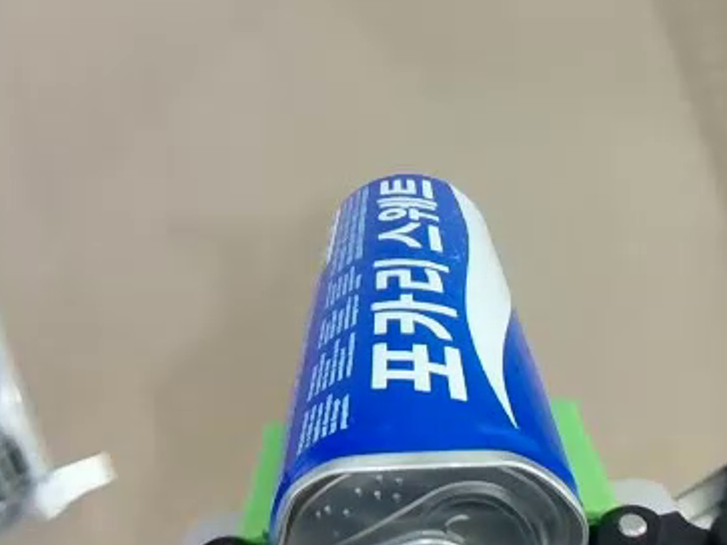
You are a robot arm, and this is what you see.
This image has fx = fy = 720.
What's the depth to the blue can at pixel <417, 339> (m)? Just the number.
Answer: 0.128
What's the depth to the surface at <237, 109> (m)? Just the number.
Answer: 0.417
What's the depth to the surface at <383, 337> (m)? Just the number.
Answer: 0.129
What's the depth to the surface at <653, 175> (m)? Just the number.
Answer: 0.463
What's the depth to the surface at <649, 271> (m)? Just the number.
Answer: 0.459
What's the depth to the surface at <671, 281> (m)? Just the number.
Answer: 0.462
